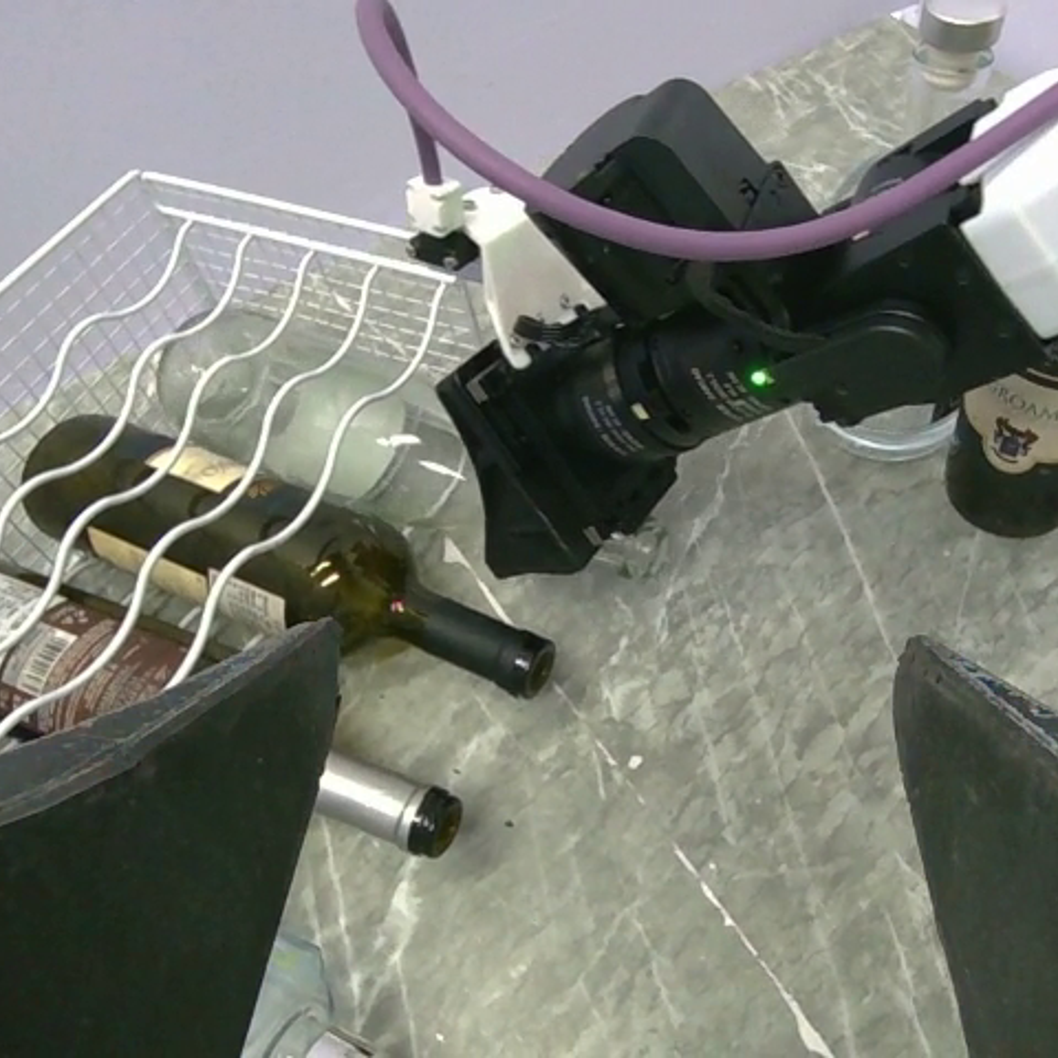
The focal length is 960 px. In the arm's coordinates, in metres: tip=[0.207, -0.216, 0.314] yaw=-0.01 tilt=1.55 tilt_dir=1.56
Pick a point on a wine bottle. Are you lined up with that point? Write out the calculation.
Wine bottle: pixel (336, 574)
Going straight down, the gripper lands at: (665, 1034)
Offset right in the picture: about -0.155 m
Offset up in the picture: about 0.183 m
Picture right, in the arm's axes = (cos(yaw), sin(yaw)) = (cos(-0.01), sin(-0.01)) = (1.000, -0.010)
Picture up, in the arm's axes = (-sin(yaw), cos(yaw)) = (0.010, 1.000)
Move = offset right * picture right + offset up * picture up = -0.155 * (1.000, -0.010) + 0.183 * (0.010, 1.000) = (-0.153, 0.185) m
New position = tip + move = (0.207, -0.216) + (-0.153, 0.185) = (0.054, -0.031) m
Distance to move = sqrt((-0.153)^2 + 0.185^2) = 0.240 m
Lined up (within 0.02 m)? 0.240 >= 0.02, so no
